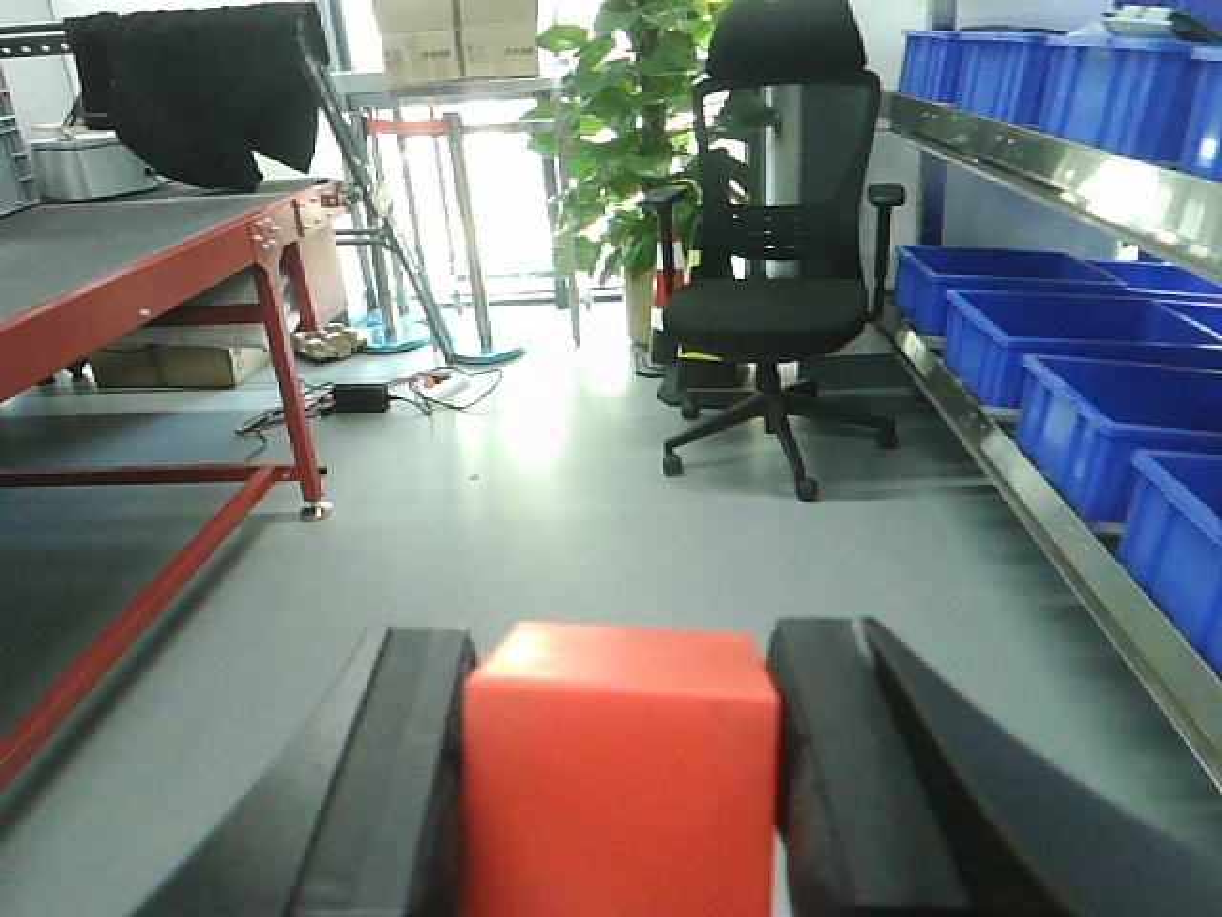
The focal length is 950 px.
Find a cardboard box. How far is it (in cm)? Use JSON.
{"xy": [413, 58], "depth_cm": 311.8}
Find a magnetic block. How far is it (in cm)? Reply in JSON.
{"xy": [621, 744], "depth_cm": 8.8}
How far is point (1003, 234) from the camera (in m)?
2.702
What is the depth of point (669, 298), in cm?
239.9
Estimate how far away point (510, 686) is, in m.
0.090
